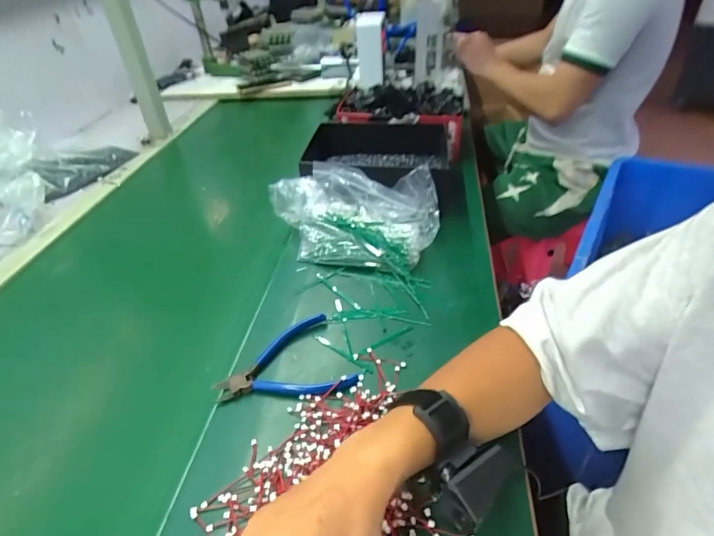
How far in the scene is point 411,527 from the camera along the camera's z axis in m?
0.342

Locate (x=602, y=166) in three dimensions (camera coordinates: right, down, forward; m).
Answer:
(0.632, -0.261, 1.116)

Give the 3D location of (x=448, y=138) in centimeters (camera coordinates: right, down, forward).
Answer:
(17.3, -24.6, 82.2)

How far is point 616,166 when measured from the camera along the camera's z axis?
0.905 metres

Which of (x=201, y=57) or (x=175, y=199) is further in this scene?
(x=201, y=57)

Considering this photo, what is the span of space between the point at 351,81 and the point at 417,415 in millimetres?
997

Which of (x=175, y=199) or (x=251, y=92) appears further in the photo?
(x=251, y=92)

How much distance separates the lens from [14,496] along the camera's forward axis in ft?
1.930

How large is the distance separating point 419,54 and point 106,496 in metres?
1.157

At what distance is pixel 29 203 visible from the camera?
2.411 ft

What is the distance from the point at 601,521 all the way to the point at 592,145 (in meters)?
0.913

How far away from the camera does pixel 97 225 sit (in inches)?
31.77

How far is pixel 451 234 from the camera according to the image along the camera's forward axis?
0.661m

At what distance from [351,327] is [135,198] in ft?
1.943

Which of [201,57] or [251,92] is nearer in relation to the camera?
[251,92]

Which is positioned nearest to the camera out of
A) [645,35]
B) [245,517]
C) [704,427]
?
[704,427]

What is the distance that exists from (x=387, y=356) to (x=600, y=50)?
0.899 meters

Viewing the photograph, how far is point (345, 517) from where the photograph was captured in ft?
0.838

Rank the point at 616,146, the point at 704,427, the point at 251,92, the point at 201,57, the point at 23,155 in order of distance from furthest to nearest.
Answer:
the point at 201,57
the point at 251,92
the point at 616,146
the point at 23,155
the point at 704,427

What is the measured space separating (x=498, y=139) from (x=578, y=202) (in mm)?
435

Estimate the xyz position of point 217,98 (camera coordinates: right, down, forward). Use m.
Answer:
(-0.434, -0.527, 1.352)

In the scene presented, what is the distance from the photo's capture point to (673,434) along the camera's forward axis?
294mm

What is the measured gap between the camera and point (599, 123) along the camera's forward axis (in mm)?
1043
